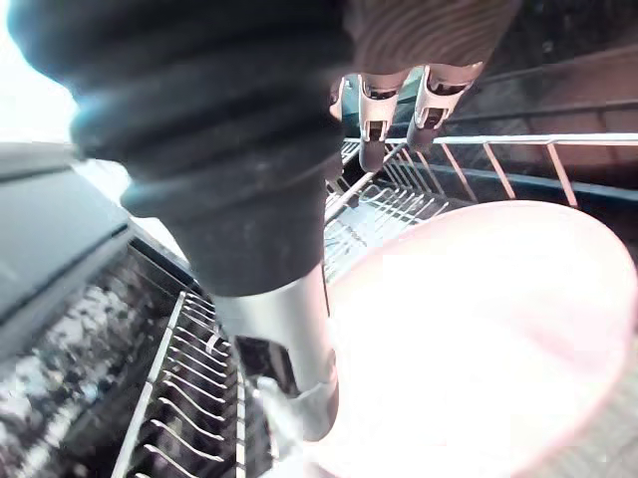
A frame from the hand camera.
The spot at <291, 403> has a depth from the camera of 2.8 inches.
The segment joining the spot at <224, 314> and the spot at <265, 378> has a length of 0.7 inches.
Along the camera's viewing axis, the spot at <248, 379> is 2.8 inches out.
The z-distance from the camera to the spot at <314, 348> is 2.7 inches.
